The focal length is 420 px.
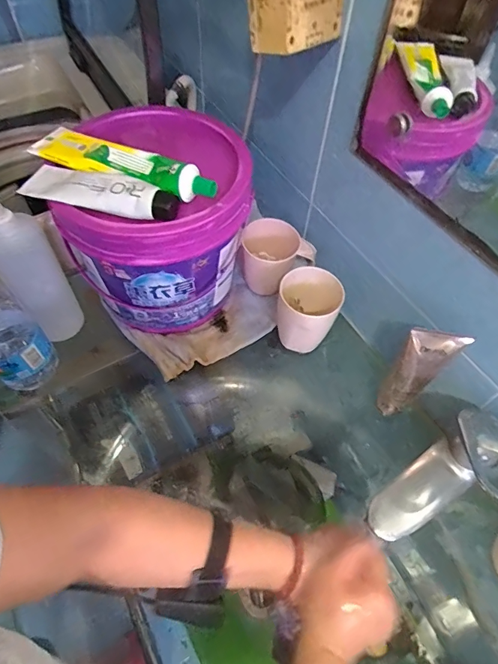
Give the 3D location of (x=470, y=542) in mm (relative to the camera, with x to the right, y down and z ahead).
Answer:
(245, 233, 461)

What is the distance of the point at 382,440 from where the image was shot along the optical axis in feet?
1.801

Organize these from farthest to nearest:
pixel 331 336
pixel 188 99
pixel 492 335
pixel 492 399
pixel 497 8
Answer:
1. pixel 497 8
2. pixel 188 99
3. pixel 331 336
4. pixel 492 399
5. pixel 492 335

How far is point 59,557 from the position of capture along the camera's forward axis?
327 mm

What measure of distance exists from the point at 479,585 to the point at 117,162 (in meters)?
0.599

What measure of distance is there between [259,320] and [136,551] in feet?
1.090

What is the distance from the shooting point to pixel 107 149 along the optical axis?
1.515 feet

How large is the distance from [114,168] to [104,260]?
0.099 m

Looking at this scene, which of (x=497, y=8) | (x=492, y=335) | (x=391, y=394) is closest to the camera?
(x=492, y=335)

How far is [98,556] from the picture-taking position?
13.70 inches

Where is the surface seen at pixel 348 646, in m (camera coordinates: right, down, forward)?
(0.092, 0.290, 0.385)

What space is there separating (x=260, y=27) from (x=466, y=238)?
0.268 metres

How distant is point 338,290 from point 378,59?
0.253 m

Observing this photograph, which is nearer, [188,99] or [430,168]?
[430,168]

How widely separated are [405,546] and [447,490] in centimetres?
43.4

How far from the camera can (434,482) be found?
41.1 centimetres

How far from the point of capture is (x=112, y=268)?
0.462 meters

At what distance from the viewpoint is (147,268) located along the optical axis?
0.448 metres

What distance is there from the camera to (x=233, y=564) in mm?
396

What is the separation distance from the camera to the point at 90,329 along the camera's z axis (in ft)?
1.951

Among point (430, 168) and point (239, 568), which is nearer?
point (239, 568)

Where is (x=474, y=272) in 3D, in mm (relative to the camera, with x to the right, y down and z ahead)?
(210, -55, 389)

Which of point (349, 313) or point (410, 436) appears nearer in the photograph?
point (410, 436)
